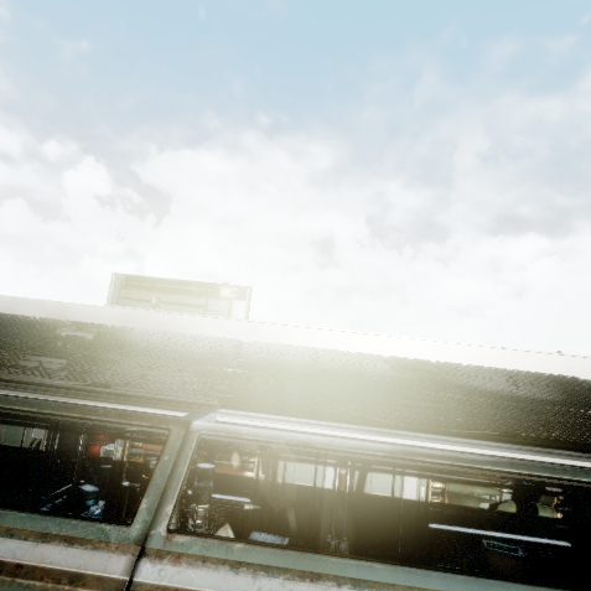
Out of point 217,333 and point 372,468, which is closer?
point 217,333

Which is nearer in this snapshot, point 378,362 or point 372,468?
point 378,362

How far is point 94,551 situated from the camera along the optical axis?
189cm

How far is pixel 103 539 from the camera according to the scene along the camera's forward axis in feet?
6.36

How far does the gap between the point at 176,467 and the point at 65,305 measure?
10.9ft

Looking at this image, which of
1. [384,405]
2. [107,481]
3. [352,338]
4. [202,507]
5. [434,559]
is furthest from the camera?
[107,481]

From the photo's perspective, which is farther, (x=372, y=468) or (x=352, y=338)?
(x=372, y=468)

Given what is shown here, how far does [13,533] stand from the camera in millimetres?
1933

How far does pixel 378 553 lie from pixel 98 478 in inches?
288

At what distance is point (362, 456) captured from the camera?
2434 mm

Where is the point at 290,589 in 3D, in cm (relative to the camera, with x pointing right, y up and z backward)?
(-2, -138, -182)

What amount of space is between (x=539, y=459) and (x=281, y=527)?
25.6 ft

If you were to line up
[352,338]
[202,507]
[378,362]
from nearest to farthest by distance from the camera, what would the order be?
[378,362] → [352,338] → [202,507]

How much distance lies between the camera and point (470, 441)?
3.16 m

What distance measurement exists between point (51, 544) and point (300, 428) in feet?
5.23

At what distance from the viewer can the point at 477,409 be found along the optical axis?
362 cm

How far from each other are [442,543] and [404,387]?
7417 millimetres

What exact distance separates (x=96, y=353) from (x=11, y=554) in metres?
2.28

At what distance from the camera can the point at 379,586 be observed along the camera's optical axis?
6.08 feet

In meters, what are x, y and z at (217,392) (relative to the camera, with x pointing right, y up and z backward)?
(-0.71, -0.90, -3.56)

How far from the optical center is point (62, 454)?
401 inches

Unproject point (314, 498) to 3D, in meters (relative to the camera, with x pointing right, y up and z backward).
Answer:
(0.43, -4.77, -9.13)

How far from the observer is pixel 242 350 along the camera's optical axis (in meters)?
4.19
